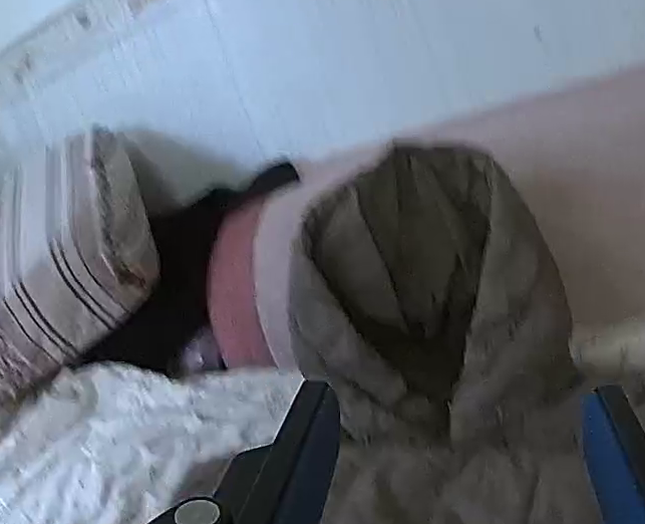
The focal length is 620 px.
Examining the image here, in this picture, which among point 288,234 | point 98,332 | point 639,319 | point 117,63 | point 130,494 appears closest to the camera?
point 639,319

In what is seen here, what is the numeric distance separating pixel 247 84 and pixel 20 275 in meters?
0.441

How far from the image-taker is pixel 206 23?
0.901 meters

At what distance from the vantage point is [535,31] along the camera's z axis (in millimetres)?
788

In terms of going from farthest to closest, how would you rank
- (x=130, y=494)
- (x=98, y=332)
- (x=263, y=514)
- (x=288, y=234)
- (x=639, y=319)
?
(x=98, y=332), (x=288, y=234), (x=130, y=494), (x=639, y=319), (x=263, y=514)

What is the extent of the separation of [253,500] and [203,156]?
3.120 feet

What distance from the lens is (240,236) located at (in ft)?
2.657

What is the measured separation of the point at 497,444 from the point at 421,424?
0.100 meters

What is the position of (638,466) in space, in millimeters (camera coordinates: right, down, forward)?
(49, 34, 85)

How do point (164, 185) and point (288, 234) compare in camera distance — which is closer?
point (288, 234)

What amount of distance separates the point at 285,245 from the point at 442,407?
0.282 m

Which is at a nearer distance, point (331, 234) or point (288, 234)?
point (331, 234)

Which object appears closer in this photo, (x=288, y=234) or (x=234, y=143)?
(x=288, y=234)

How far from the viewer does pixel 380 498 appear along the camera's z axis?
436 mm

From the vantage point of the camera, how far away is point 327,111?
0.915 meters

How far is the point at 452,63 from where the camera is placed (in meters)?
0.837

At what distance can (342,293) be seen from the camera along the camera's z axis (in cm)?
61.1

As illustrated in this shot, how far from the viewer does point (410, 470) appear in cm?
45.4

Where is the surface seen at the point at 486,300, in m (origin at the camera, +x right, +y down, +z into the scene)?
(0.150, 0.036, 0.557)

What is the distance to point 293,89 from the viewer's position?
0.913 meters

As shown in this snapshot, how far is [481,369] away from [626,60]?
20.83 inches

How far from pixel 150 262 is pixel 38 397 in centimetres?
27.8

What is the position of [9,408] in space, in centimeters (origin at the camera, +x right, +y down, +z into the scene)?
(-49.1, 22.1, 84.6)
